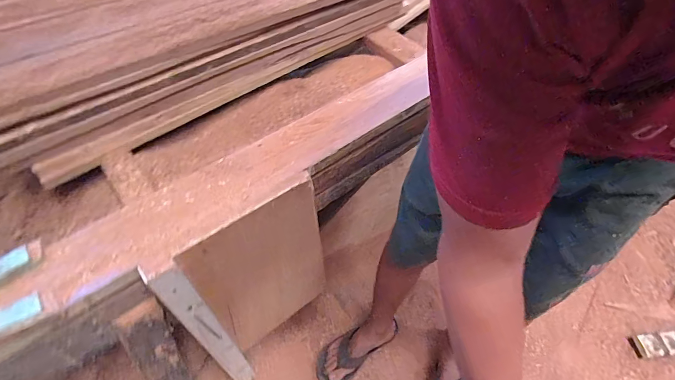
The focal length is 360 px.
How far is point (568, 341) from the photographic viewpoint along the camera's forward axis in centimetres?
112.7

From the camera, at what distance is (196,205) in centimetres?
58.5

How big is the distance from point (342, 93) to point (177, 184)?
0.472 meters

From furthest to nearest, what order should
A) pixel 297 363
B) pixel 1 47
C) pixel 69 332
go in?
pixel 297 363
pixel 1 47
pixel 69 332

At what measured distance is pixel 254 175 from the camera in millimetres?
624

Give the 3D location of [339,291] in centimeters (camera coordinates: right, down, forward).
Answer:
(0.6, 33.4, 119.3)

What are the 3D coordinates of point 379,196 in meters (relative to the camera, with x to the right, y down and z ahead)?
(0.136, 0.023, 1.178)

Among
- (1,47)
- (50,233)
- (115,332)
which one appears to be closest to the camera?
(115,332)

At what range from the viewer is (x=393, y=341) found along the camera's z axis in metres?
1.110

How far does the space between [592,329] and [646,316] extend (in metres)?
0.200

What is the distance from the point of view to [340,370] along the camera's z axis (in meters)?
1.021

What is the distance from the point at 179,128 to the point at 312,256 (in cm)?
41.2

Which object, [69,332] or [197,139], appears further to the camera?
[197,139]

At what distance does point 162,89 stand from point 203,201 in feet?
0.917

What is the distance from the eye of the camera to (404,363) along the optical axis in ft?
3.610

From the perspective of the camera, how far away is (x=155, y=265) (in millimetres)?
515

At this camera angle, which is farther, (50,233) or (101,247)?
(50,233)

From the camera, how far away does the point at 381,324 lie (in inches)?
43.38

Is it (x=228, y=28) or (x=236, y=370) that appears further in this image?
(x=236, y=370)

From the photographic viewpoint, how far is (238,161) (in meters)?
0.647

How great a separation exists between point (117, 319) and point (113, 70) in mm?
423

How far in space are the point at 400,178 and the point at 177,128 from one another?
2.237ft

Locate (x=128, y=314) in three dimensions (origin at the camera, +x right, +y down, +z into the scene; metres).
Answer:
(-0.325, 0.193, 0.564)
